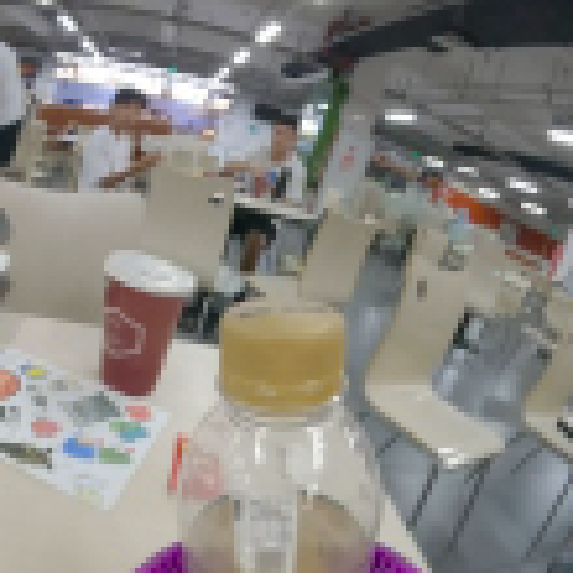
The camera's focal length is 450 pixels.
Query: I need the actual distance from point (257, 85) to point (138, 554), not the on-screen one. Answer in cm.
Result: 802.3
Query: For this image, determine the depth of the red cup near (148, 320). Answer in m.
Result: 0.398
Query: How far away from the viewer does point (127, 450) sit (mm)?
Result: 347
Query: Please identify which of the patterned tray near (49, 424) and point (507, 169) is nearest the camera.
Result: patterned tray near (49, 424)
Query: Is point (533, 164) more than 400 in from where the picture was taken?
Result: no
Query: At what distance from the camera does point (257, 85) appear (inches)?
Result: 289.8
